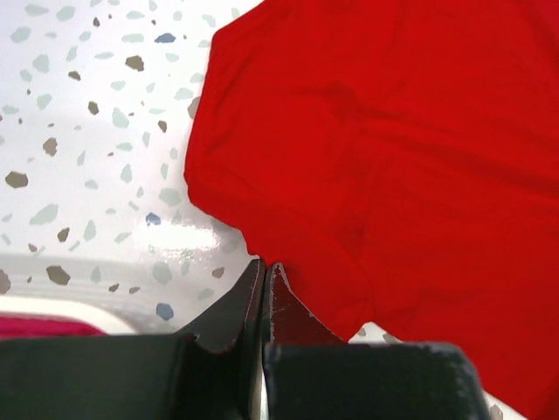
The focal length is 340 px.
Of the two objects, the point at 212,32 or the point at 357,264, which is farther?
the point at 212,32

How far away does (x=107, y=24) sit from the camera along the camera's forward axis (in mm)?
328

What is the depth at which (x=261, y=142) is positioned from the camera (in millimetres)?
314

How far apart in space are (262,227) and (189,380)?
24.3 cm

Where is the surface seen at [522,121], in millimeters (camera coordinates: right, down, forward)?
(240, -92, 340)

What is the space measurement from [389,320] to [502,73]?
0.28m

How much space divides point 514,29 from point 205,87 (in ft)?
1.10

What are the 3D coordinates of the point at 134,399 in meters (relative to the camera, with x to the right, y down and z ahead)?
(-0.013, 0.017, 0.030)

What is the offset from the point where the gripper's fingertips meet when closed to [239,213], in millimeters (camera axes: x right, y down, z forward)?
(-30, -24, 136)

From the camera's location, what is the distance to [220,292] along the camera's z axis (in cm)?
28.4

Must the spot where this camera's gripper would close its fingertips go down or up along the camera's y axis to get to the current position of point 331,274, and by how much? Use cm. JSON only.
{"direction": "down", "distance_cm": 2.7}

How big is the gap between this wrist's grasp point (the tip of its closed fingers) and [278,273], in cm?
2.4

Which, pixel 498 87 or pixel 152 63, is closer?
pixel 152 63

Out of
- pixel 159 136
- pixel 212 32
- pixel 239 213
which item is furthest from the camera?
pixel 212 32

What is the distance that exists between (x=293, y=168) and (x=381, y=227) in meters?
0.10

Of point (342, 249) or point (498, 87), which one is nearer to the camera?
point (342, 249)

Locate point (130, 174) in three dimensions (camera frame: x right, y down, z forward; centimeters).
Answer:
(-13.6, -3.4, 29.9)

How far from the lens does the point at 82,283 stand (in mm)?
276

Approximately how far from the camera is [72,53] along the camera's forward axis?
0.32 metres

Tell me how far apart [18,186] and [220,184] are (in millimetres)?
173

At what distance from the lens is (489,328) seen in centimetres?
29.4

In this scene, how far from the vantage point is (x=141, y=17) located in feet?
1.09

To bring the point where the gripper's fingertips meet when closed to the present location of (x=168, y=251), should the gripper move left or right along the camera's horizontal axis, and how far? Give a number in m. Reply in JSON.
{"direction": "left", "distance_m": 0.091}

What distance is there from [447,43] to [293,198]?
0.24 m

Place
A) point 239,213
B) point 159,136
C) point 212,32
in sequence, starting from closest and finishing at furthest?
point 239,213, point 159,136, point 212,32

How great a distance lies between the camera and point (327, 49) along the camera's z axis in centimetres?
33.9

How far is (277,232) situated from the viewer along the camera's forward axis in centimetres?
28.5
